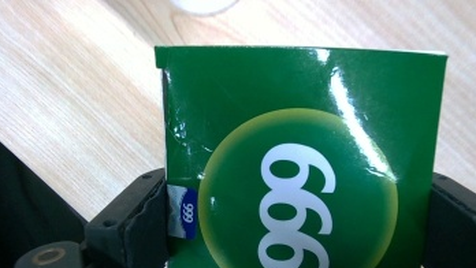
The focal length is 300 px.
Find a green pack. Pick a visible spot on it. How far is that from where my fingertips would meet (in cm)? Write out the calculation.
Where the fingertips would meet: at (285, 186), depth ≈ 11.2 cm
Green pack: at (301, 125), depth ≈ 7.9 cm
Forward = object depth − fingertip depth = 7.9 − 11.2 = -3.3 cm
Right of the fingertips ≈ 0.2 cm
Down from the fingertips ≈ -1.9 cm
Total distance = √(forward² + right² + down²) = √((-3.3)² + 0.2² + (-1.9)²) = 3.8 cm
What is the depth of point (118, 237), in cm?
6.3
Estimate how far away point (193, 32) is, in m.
0.177
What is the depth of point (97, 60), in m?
0.182
